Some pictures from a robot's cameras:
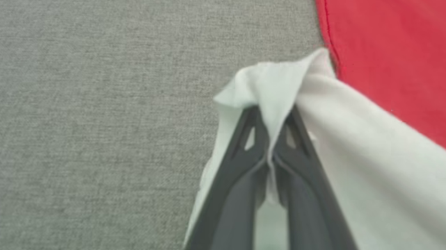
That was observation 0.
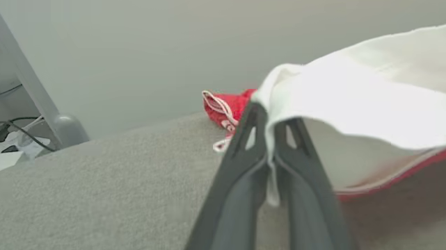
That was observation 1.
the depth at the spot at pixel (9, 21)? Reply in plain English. That's 49.8 centimetres.
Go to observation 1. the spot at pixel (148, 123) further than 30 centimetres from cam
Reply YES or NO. YES.
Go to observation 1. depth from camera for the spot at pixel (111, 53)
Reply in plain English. The spot at pixel (111, 53) sits about 53.9 centimetres away.
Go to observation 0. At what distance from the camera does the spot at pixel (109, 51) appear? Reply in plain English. It's roughly 17.8 centimetres from the lens.
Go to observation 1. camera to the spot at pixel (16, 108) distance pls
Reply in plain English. Maybe 119.2 centimetres.
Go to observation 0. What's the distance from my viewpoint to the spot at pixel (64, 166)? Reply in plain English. 14.5 centimetres.
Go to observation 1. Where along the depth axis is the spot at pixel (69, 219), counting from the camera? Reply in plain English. I'd estimate 28.6 centimetres.
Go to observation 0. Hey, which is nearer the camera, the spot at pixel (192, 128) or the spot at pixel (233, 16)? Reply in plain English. The spot at pixel (192, 128) sits closer.
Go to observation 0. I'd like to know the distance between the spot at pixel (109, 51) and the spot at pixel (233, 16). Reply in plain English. About 7.0 centimetres.
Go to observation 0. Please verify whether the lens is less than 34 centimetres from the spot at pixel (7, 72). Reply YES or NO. YES.
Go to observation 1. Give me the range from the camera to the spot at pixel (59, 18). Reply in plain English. I'd say 49.7 centimetres.
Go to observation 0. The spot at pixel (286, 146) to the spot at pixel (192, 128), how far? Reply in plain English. It comes to 7.7 centimetres.
